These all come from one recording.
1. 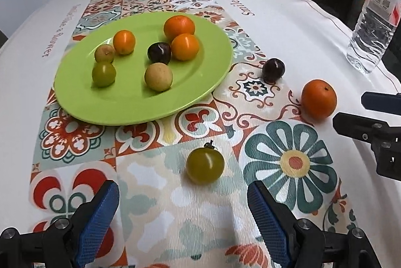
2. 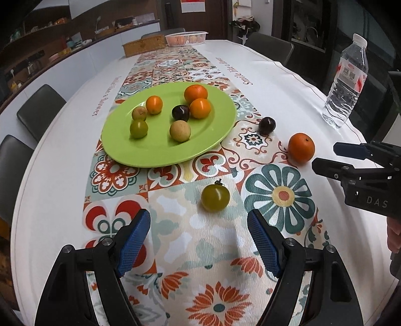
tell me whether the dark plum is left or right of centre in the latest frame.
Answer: Right.
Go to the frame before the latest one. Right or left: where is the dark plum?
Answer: Right.
